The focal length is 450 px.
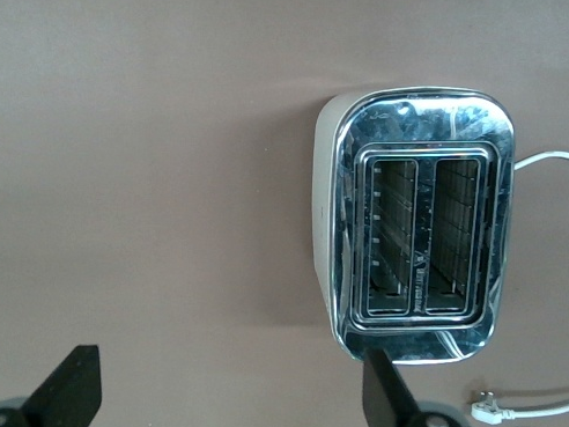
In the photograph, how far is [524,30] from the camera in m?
0.520

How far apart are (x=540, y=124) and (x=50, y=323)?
2.217ft

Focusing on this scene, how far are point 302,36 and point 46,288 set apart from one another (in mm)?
455

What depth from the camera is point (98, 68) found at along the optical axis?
508mm

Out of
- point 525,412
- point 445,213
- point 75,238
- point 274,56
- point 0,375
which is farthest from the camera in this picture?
point 525,412

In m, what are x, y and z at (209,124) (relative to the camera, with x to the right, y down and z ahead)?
(-0.090, -0.107, 0.531)

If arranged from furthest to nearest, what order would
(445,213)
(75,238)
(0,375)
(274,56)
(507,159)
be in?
(0,375), (75,238), (274,56), (445,213), (507,159)

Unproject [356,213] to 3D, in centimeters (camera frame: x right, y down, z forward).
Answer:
(6.1, 0.0, 38.2)

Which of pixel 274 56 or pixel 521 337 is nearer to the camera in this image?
pixel 274 56

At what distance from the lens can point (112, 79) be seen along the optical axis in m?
0.512

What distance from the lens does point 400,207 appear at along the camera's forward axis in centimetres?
40.1

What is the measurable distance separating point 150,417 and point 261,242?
30.3 cm

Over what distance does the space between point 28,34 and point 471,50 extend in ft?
1.695

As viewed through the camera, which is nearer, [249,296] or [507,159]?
[507,159]

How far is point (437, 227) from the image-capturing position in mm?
442

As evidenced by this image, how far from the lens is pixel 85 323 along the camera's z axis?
1.938ft

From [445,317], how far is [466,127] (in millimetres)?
168

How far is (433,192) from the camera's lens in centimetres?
37.6

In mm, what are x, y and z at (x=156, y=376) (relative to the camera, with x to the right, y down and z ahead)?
(-176, 224, 616)

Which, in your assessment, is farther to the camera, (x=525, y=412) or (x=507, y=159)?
(x=525, y=412)

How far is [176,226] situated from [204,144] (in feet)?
0.362

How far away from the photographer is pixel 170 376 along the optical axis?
0.617 metres

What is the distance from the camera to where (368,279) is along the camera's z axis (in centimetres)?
39.6
